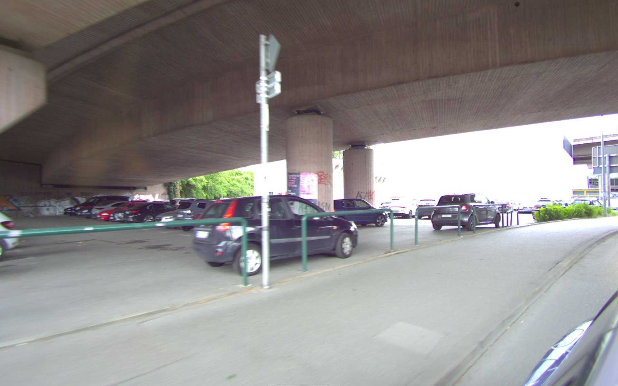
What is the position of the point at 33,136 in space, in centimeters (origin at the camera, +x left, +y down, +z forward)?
(1997, -377, 2356)

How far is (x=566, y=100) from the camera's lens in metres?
13.7

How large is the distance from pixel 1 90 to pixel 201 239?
513 cm

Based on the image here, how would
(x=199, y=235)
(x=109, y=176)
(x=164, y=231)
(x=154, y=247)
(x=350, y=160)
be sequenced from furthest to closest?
(x=109, y=176)
(x=350, y=160)
(x=164, y=231)
(x=154, y=247)
(x=199, y=235)

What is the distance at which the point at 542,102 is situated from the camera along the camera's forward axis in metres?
13.8

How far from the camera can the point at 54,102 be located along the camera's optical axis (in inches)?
686

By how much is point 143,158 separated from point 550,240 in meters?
22.5

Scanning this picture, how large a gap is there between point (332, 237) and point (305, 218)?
833 mm

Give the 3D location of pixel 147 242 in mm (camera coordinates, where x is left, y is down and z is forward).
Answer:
(5980, 1959, 12164)

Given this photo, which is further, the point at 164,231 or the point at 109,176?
the point at 109,176

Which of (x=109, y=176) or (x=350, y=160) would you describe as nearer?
(x=350, y=160)

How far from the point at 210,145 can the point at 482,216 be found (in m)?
14.7

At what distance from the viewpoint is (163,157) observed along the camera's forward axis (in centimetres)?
2212

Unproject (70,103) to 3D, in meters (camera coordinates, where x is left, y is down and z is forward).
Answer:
(12.87, -4.52, 17.52)

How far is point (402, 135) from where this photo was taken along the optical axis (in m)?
18.5

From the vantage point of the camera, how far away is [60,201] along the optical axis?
36028 mm

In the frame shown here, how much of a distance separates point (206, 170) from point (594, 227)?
2558cm

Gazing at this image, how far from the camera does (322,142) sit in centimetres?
1258

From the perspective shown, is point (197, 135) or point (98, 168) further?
point (98, 168)

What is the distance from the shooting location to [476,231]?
11657mm

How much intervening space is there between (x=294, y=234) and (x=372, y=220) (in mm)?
10712

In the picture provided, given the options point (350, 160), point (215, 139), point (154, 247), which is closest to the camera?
point (154, 247)

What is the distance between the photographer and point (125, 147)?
1871 centimetres
